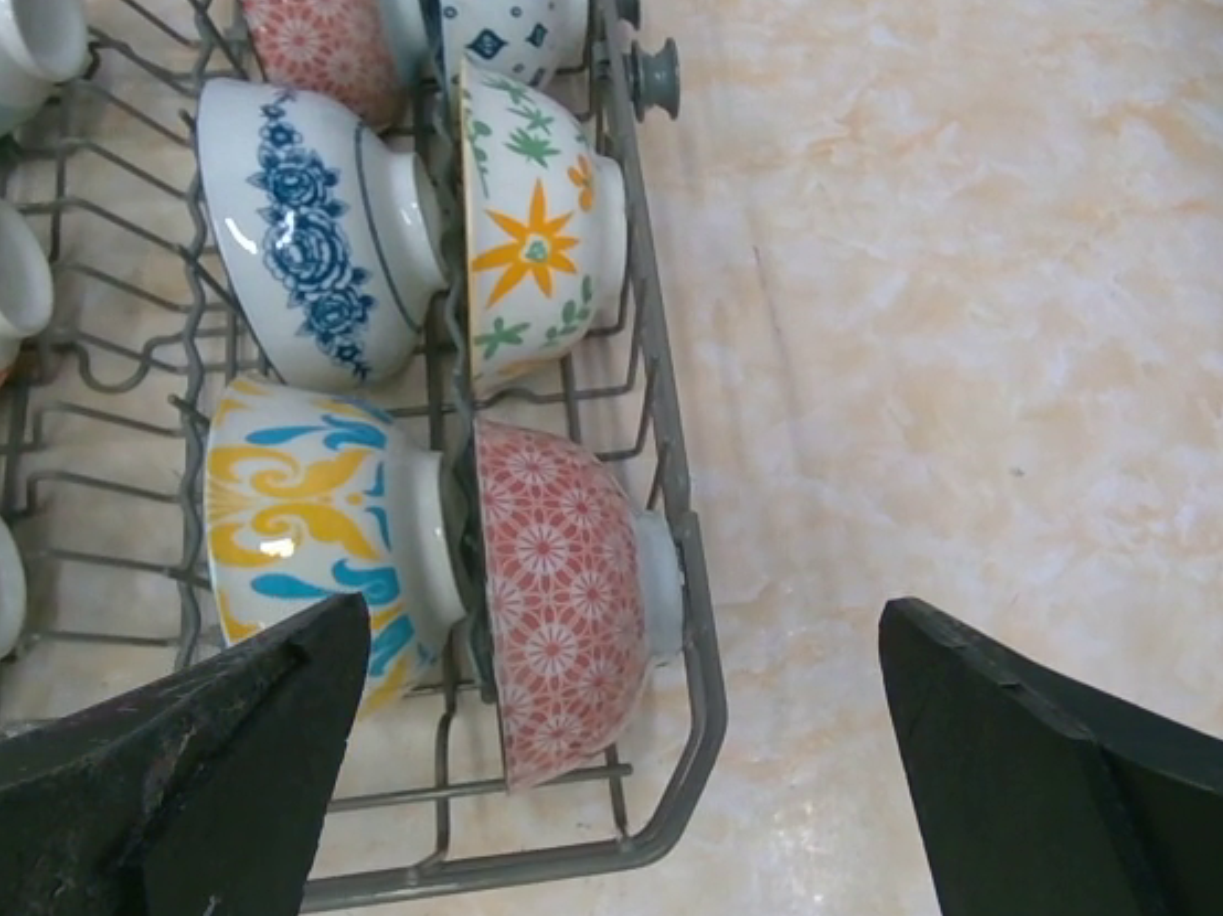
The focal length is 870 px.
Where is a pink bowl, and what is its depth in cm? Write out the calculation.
Pixel: (314, 12)
Edge pixels: (260, 56), (380, 26)
Apparent span = √((380 − 260)² + (56 − 26)²) = 124 px
True span ≈ 4.5 cm
Depth = focal length × true span / apparent span = 870 × 4.5 / 124 = 31.6 cm
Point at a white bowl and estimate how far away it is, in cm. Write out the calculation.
Pixel: (327, 221)
Edge pixels: (296, 90), (365, 385)
Apparent span = √((365 − 296)² + (385 − 90)²) = 303 px
True span ≈ 9.5 cm
Depth = focal length × true span / apparent span = 870 × 9.5 / 303 = 27.3 cm
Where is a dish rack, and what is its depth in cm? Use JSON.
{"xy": [107, 389], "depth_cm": 35.9}
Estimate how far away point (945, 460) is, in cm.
36.9
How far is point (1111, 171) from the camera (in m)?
0.42
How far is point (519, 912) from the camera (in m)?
0.31
